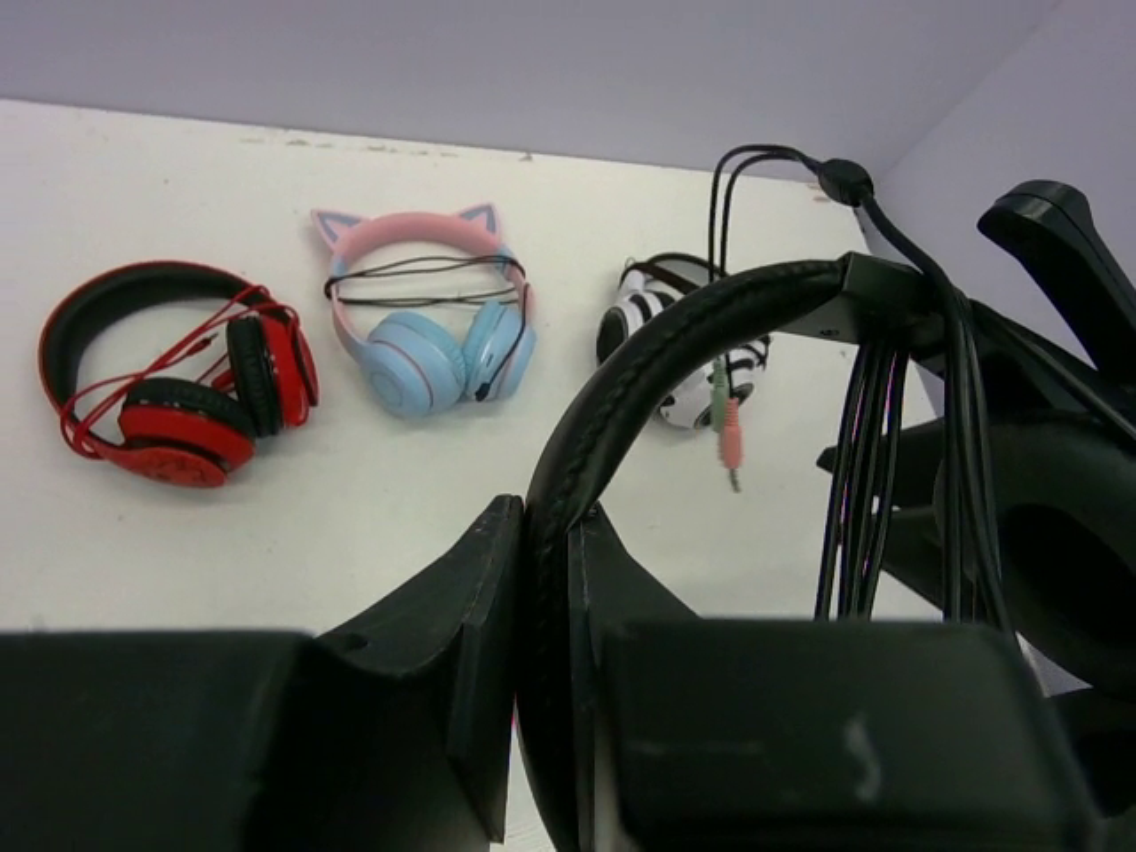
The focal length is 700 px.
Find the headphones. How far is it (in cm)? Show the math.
Position in the image: (187, 433)
Opposite edges: (41, 373), (315, 373)
Apparent size = 315 − 41 = 274 px
Physical size ≈ 17.8 cm
Distance from the camera = focal length × physical size ÷ apparent size = 700 × 17.8 ÷ 274 = 45.5 cm
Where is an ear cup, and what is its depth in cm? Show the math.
Position in the image: (416, 364)
Opposite edges: (394, 313), (433, 412)
Apparent size = √((433 − 394)² + (412 − 313)²) = 106 px
Physical size ≈ 8.2 cm
Distance from the camera = focal length × physical size ÷ apparent size = 700 × 8.2 ÷ 106 = 54.2 cm
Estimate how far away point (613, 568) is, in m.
0.101
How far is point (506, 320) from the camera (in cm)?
56.2
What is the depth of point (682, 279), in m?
0.669
